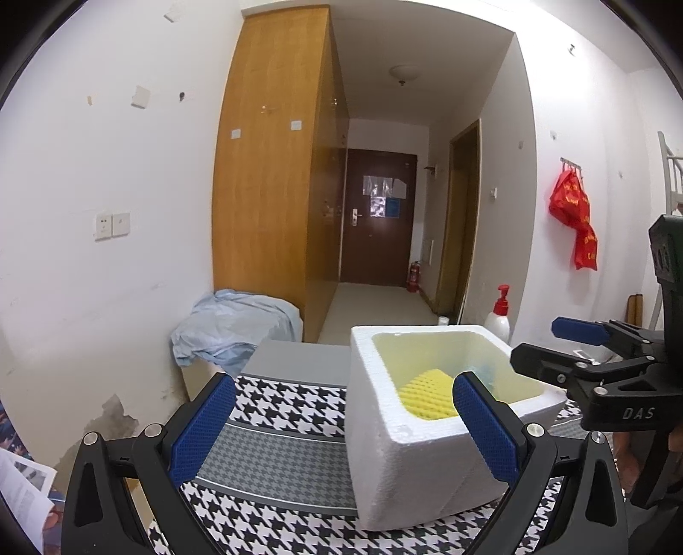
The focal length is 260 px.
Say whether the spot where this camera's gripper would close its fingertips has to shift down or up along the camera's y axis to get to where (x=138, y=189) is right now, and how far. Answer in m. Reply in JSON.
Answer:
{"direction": "up", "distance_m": 0.463}

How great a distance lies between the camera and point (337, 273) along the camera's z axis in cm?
358.1

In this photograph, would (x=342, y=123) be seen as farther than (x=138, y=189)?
Yes

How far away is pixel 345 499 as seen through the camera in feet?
0.76

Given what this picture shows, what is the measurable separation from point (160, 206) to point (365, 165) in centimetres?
325.1

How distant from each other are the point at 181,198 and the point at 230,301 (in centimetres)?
62.8

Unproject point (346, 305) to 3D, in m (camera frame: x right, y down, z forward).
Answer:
(0.032, 0.100, 3.085)

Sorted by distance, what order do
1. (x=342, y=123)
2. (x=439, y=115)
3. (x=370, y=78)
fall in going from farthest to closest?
(x=439, y=115), (x=342, y=123), (x=370, y=78)

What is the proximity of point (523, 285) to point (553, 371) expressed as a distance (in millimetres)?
1497

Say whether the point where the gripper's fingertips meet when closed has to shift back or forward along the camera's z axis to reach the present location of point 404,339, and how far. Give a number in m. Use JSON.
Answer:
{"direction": "forward", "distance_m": 0.161}

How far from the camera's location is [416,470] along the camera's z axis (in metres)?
0.15

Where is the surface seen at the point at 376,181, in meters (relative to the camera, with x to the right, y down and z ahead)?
(0.487, -1.697, 3.591)

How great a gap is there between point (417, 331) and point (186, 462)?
0.27 m

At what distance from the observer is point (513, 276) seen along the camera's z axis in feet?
4.56

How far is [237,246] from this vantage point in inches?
55.86

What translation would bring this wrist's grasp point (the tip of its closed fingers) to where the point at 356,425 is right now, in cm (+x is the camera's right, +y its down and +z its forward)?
(1.3, 9.6, 11.4)

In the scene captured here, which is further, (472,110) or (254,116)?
(472,110)

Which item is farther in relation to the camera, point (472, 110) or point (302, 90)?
point (472, 110)

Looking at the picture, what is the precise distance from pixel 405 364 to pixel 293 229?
47.64 inches

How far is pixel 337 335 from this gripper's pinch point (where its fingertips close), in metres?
2.21

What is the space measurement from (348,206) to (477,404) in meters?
3.89

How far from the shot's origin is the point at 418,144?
11.067 ft

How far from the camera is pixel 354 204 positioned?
12.180 ft

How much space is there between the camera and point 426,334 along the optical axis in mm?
292

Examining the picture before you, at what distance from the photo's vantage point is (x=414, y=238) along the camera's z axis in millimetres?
3800

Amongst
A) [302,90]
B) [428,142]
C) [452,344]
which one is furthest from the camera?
[428,142]

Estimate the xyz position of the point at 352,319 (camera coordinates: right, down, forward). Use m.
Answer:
(0.095, 0.229, 2.712)
